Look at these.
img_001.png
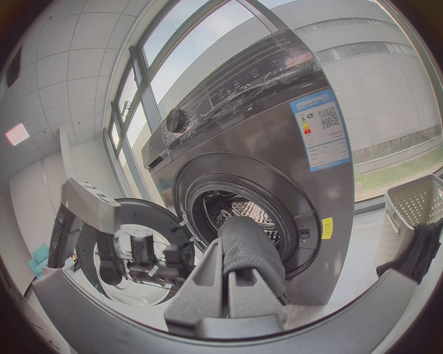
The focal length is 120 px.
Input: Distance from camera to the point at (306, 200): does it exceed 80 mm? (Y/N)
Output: Y.
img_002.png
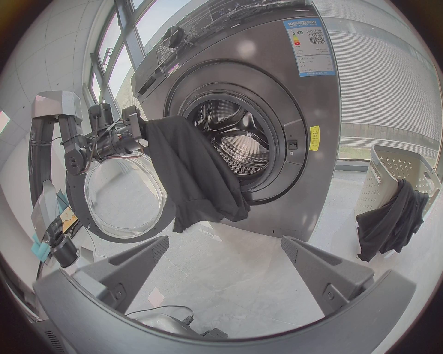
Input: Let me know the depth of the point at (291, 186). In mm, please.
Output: It's 303 mm away.
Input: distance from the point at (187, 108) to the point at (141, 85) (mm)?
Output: About 208 mm.
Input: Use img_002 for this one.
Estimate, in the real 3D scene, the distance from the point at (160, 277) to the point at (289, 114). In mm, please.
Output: That's roughly 882 mm.
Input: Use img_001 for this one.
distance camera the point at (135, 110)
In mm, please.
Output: Around 1603 mm.
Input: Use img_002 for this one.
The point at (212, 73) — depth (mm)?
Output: The point at (212, 73) sits about 217 mm away.
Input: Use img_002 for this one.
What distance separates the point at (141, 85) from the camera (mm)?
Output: Somewhere near 298 mm.
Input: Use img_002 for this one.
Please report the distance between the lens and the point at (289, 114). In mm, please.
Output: Roughly 205 mm.
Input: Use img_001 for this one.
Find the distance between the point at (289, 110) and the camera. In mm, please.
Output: Around 149 mm.
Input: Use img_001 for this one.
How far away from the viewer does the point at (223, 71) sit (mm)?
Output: Maybe 175 mm.
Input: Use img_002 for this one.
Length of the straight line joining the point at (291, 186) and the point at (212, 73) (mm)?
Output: 346 mm
